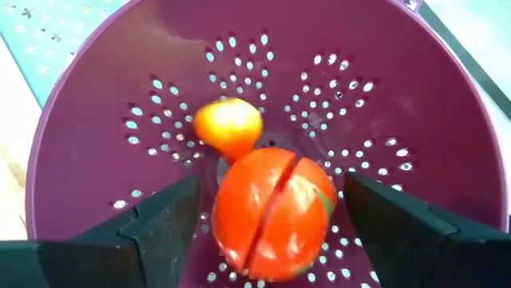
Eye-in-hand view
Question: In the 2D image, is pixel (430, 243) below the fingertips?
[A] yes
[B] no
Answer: [A]

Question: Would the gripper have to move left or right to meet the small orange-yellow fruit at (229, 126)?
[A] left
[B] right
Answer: [A]

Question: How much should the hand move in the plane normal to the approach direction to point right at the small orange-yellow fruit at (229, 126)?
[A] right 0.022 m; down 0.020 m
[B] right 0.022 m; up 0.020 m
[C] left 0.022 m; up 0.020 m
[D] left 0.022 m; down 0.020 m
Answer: [C]

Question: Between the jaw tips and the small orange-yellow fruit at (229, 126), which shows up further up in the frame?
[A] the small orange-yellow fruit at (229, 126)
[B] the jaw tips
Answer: [A]

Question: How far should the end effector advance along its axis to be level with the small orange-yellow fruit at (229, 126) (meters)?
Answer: 0.019 m.

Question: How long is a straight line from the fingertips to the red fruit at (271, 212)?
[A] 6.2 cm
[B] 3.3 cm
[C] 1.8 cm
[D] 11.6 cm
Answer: [C]

